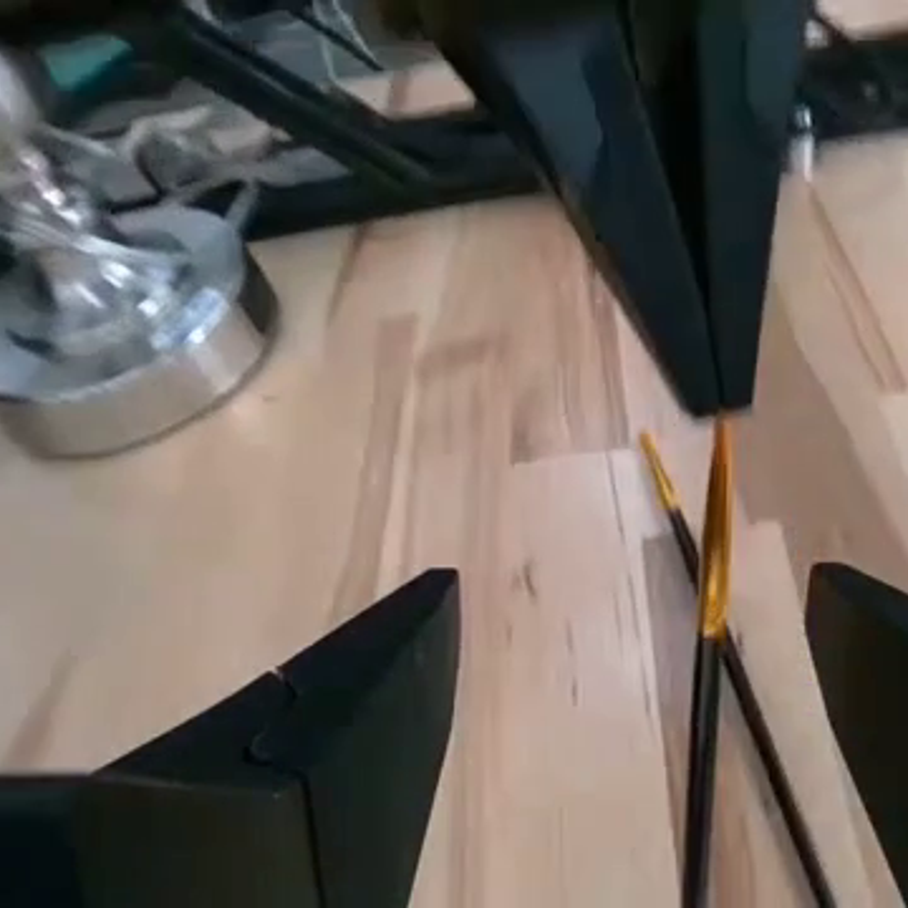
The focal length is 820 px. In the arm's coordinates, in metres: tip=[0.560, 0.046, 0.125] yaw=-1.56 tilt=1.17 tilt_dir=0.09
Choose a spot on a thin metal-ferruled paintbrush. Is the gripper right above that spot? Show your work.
Thin metal-ferruled paintbrush: pixel (732, 657)
Going straight down, the gripper lands at: (721, 897)
Offset right in the image ~ 0.012 m
Offset up in the image ~ 0.060 m
Image right, in the arm's axes = (cos(yaw), sin(yaw)) = (cos(-1.56), sin(-1.56)) = (0.011, -1.000)
Image up, in the arm's axes = (-sin(yaw), cos(yaw)) = (1.000, 0.011)
Move = offset right * image right + offset up * image up = 0.012 * (0.011, -1.000) + 0.060 * (1.000, 0.011) = (0.060, -0.011) m
Target = tip + move = (0.560, 0.046) + (0.060, -0.011) = (0.620, 0.035) m
Length of the move = sqrt(0.060**2 + (-0.011)**2) = 0.061 m
Lined up (within 0.02 m)? 0.061 >= 0.02, so no
